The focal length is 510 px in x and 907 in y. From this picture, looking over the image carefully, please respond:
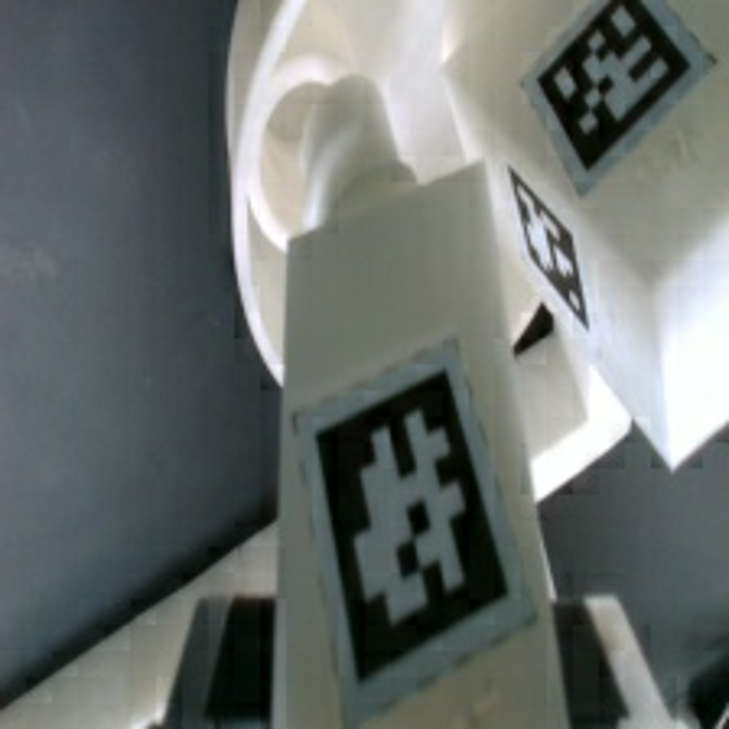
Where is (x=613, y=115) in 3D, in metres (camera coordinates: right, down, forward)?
(0.044, -0.025, 0.093)

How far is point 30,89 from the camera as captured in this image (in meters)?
0.136

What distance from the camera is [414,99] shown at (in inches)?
6.09

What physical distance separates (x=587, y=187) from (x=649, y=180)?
0.033 feet

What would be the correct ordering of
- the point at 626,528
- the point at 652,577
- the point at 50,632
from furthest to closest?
the point at 652,577 > the point at 626,528 > the point at 50,632

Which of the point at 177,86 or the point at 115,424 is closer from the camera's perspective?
the point at 177,86

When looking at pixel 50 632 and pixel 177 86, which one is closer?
pixel 177 86

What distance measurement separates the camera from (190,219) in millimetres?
162

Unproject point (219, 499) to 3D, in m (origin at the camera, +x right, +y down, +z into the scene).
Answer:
(-0.064, 0.034, 0.220)

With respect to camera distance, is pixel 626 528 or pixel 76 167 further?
pixel 626 528

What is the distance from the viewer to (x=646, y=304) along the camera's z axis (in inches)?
3.33

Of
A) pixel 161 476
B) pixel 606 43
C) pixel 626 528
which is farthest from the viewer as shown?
pixel 626 528

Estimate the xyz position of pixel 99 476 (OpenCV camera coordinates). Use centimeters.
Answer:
(-10.3, 2.5, 19.8)

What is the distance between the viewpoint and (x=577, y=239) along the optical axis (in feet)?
0.325

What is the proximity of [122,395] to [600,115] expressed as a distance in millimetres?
162

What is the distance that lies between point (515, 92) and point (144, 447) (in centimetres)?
15.5

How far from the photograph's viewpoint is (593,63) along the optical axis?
0.324 feet

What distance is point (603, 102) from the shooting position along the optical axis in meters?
0.095

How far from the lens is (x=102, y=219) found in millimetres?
155

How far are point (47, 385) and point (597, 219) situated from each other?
0.172 metres

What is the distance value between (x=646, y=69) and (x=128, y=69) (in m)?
0.125

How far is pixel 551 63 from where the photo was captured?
0.344 ft

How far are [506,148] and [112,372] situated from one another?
13.9 centimetres
